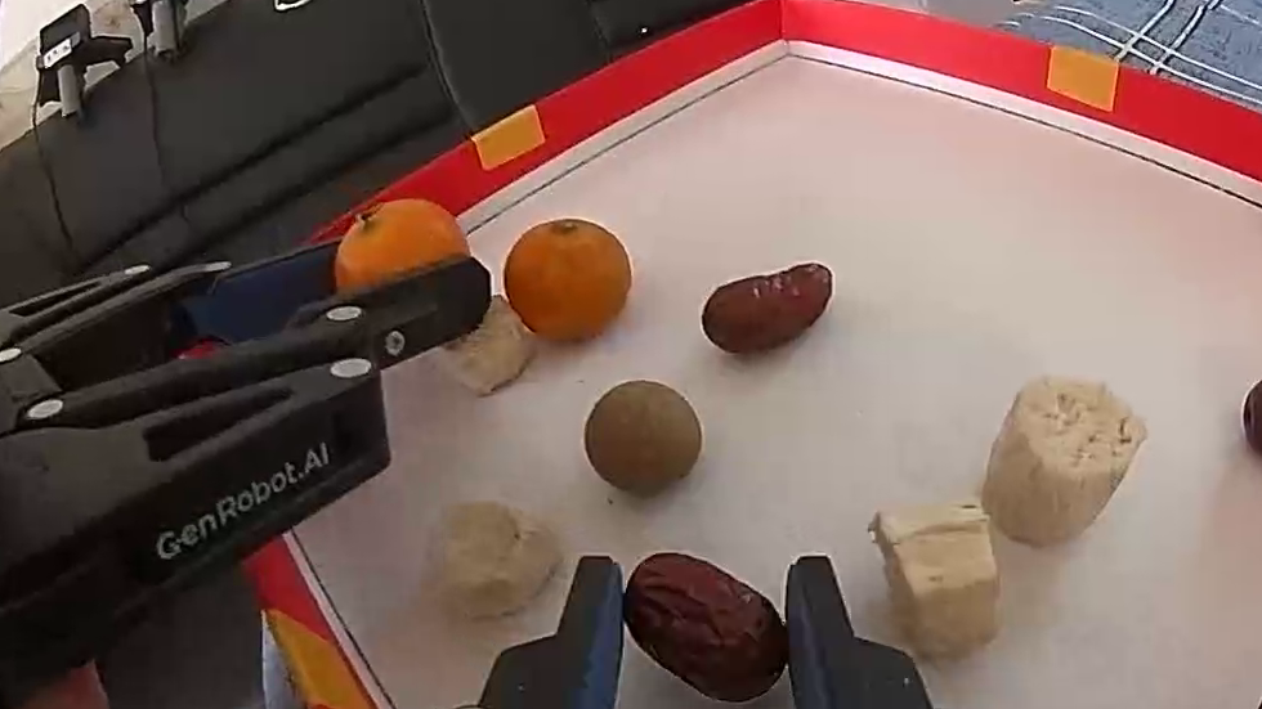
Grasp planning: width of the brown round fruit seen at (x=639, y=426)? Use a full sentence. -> The brown round fruit seen at (x=639, y=426) is roughly 0.022 meters across.
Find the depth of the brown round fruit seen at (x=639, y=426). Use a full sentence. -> The distance between the camera and the brown round fruit seen at (x=639, y=426) comes out to 0.151 meters.
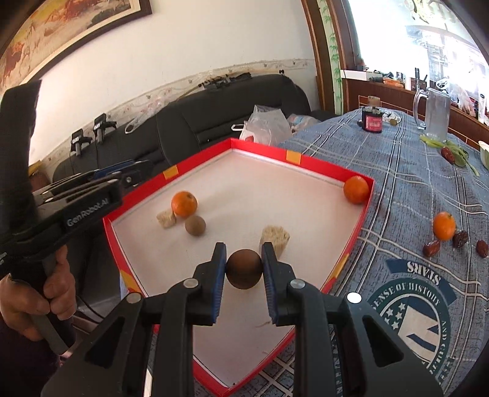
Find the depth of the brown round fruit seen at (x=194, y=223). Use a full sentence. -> The distance between the camera and the brown round fruit seen at (x=194, y=223) comes out to 0.188 meters.
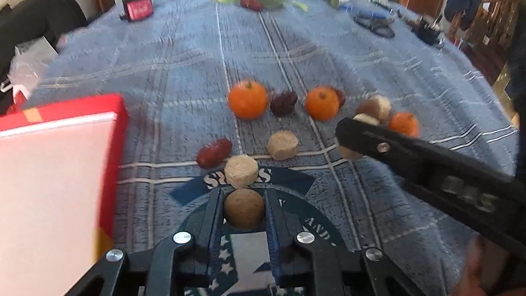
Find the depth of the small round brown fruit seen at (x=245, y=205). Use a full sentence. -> The distance between the camera and the small round brown fruit seen at (x=245, y=205) comes out to 0.110 meters.
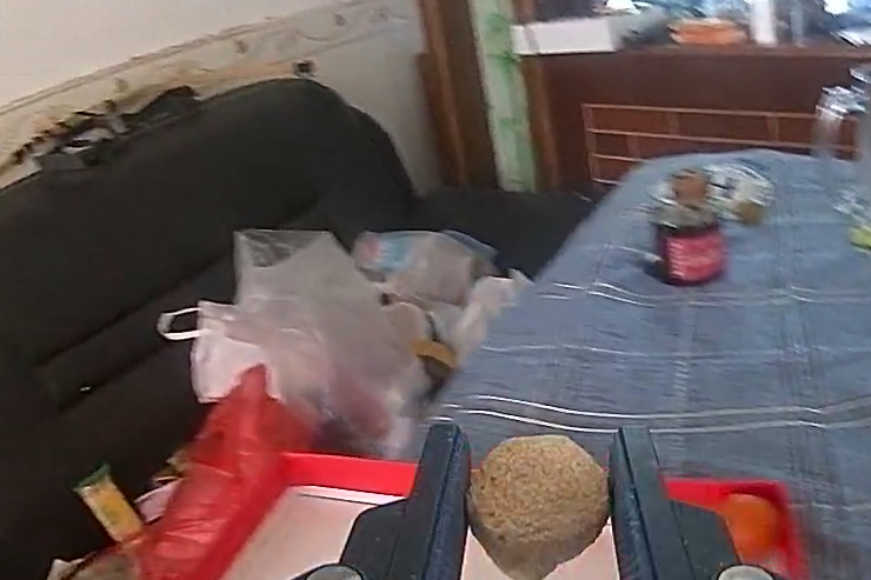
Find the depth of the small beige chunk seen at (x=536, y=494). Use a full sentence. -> The distance between the camera and the small beige chunk seen at (x=536, y=494) comes out to 0.111 meters.
